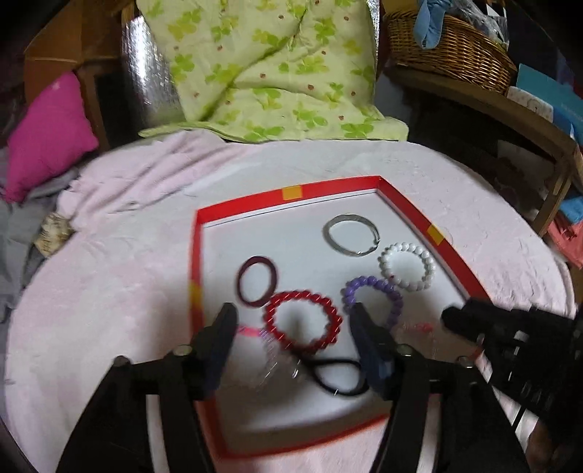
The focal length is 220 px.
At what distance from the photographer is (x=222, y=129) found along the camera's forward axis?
1.664 feet

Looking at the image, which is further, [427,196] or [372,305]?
[427,196]

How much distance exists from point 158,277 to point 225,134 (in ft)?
1.411

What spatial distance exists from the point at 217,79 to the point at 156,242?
604 millimetres

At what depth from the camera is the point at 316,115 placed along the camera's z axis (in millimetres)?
592

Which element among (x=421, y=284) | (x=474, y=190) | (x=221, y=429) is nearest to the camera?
(x=221, y=429)

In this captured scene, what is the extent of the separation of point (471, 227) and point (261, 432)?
38.5cm

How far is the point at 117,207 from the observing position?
361 millimetres

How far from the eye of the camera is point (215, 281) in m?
0.213

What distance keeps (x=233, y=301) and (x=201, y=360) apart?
127 mm

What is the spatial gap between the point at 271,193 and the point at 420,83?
0.733 metres

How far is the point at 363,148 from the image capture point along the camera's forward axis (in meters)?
0.480

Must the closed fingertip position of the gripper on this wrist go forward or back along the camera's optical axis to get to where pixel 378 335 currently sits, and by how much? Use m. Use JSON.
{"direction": "back", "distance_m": 0.045}

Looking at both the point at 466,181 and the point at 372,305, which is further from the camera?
the point at 466,181

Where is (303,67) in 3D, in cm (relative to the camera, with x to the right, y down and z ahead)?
(4.1, -62.0, 57.1)

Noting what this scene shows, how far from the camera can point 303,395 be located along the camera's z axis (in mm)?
139

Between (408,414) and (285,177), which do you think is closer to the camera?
(408,414)

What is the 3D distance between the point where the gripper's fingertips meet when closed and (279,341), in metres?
0.055

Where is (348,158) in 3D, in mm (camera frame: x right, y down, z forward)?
(119, -193, 432)

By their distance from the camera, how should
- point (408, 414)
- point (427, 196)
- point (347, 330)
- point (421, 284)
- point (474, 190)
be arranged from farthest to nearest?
point (474, 190) → point (427, 196) → point (421, 284) → point (347, 330) → point (408, 414)

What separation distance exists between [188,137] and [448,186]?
555 mm

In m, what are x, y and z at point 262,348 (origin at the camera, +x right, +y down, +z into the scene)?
(-0.023, 0.079, 0.166)

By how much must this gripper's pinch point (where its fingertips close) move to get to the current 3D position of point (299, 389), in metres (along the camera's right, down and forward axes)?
(0.006, 0.069, 0.012)

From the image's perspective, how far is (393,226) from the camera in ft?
0.856

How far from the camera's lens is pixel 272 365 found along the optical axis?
156mm

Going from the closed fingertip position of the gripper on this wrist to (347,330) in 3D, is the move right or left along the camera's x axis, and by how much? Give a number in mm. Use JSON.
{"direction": "right", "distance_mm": 47}

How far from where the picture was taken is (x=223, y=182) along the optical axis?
15.30 inches
